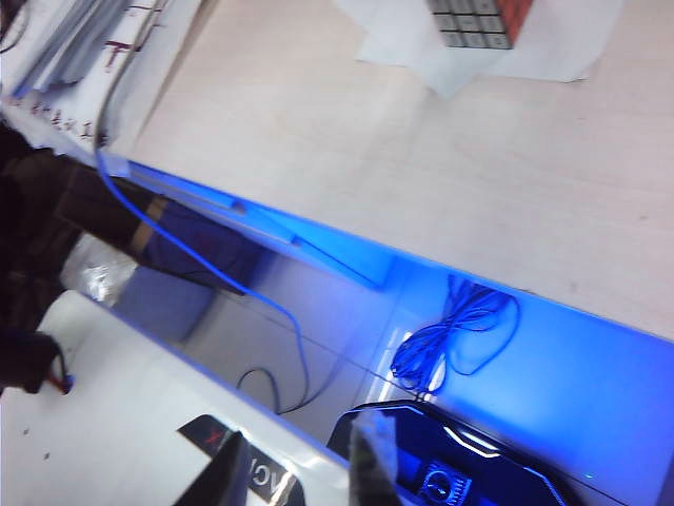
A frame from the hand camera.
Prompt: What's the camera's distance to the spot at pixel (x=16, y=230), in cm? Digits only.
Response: 184.6

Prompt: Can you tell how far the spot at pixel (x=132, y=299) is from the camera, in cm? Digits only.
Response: 133.7

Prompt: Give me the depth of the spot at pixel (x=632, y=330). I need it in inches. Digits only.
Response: 10.8

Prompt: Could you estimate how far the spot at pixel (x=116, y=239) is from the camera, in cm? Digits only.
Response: 133.7

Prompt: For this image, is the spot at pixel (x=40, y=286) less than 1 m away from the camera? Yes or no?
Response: No.

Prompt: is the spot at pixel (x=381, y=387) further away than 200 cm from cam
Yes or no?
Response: No.

